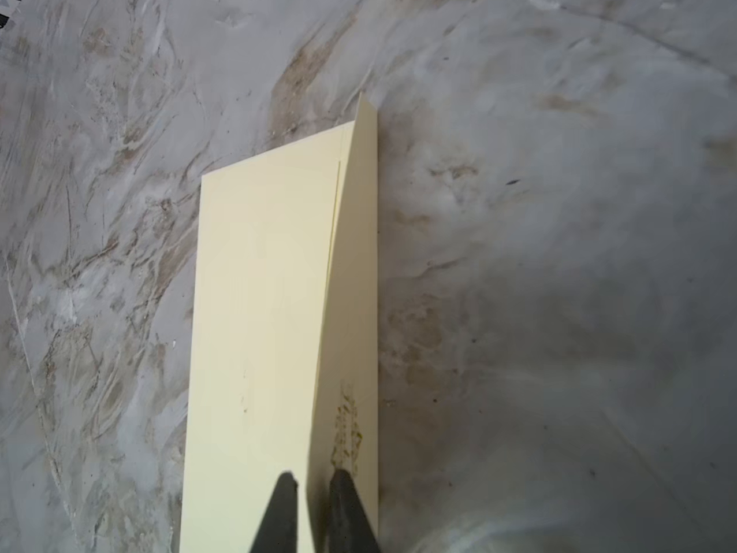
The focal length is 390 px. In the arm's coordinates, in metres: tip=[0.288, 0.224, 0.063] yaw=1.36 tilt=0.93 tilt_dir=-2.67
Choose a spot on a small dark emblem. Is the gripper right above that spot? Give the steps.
Small dark emblem: pixel (346, 430)
Spot straight below the gripper: (400, 453)
Offset right in the picture: about -0.002 m
Offset up in the picture: about 0.010 m
Picture right, in the arm's axes = (cos(yaw), sin(yaw)) = (cos(1.36), sin(1.36)) = (0.209, 0.978)
Picture up, in the arm's axes = (-sin(yaw), cos(yaw)) = (-0.978, 0.209)
Move = offset right * picture right + offset up * picture up = -0.002 * (0.209, 0.978) + 0.010 * (-0.978, 0.209) = (-0.010, 0.000) m
Goal = tip + move = (0.288, 0.224) + (-0.010, 0.000) = (0.278, 0.224) m
Distance to move = sqrt((-0.010)^2 + 0.000^2) = 0.010 m
Lined up (within 0.02 m)? 0.010 < 0.02, so yes
